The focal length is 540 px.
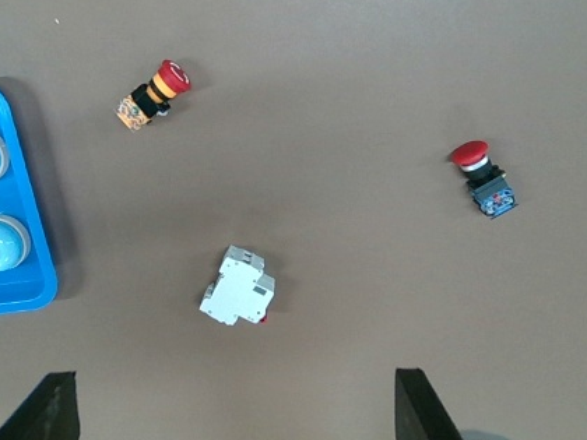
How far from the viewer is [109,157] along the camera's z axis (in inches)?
23.11

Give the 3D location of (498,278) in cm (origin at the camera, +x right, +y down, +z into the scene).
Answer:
(23.3, 6.6, 63.1)

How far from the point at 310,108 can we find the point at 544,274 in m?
0.327

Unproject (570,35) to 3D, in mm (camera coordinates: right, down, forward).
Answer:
(278, -186, 539)

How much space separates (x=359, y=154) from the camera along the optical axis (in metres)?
0.583

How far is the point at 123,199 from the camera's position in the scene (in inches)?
23.76

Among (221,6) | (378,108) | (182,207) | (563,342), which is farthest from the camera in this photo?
(563,342)

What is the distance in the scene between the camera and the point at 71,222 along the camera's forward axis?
0.614m

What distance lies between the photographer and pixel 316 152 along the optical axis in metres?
0.584

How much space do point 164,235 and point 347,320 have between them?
237 mm

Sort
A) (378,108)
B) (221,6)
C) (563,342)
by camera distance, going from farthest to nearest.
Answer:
(563,342), (378,108), (221,6)

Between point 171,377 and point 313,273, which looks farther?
point 171,377

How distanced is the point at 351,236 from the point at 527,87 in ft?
0.795

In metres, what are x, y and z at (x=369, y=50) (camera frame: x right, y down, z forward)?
(0.078, -0.173, 0.547)

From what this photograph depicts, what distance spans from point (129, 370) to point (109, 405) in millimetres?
61

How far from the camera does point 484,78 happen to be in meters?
0.555

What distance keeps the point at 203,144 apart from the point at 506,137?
323mm

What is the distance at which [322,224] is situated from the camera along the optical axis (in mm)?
611

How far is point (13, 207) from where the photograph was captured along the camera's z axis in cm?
60.6

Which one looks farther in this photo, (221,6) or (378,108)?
(378,108)

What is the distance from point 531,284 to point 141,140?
0.469m

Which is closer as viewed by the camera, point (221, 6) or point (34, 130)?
point (221, 6)

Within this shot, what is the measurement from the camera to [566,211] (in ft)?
1.977
